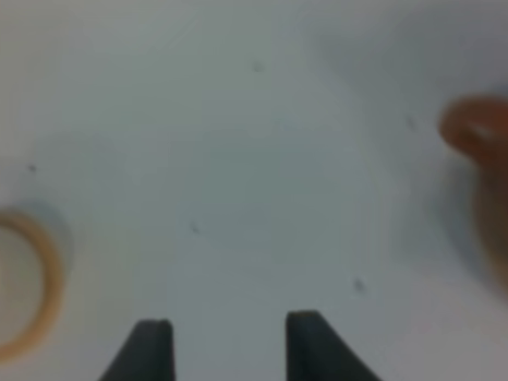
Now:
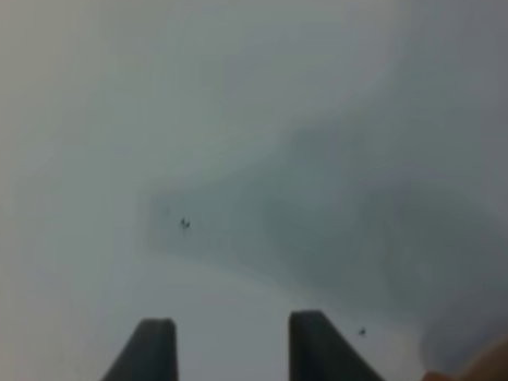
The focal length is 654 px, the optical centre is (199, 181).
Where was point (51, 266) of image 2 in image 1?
[157, 119]
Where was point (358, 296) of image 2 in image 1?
[389, 99]
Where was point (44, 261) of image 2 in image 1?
[151, 116]
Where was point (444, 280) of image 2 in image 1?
[462, 72]
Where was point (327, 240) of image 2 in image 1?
[358, 63]
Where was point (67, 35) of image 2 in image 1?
out of view
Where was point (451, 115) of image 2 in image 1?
out of view
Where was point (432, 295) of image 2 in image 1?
[453, 86]
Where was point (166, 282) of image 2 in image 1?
[237, 116]
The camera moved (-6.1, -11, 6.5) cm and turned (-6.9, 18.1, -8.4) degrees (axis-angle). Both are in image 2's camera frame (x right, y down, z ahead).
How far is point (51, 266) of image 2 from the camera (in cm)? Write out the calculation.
Match in image 1: (157, 119)
Lens distortion: small
With the camera's turn undone = (157, 119) rotated by (6.9, -18.1, 8.4) degrees = (-48, 8)
Parallax in y = 8 - 266 = -258 px
Pixels from centre = 8 - 181 = -173 px
Depth = (focal length * move down - pixels from centre * move ahead) / parallax = (654 * (-11) - (-173) * 6.5) / (-258) = (-7194 - (-1124.5)) / (-258) = -6069.5 / (-258) = 23.5 cm
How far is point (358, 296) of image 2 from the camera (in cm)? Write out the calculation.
Match in image 1: (389, 99)
Lens distortion: small
With the camera's turn undone = (389, 99) rotated by (6.9, -18.1, 8.4) degrees = (195, 36)
Parallax in y = 36 - 296 = -260 px
Pixels from centre = 36 - 181 = -145 px
Depth = (focal length * move down - pixels from centre * move ahead) / parallax = (654 * (-11) - (-145) * 6.5) / (-260) = (-7194 - (-942.5)) / (-260) = -6251.5 / (-260) = 24.0 cm
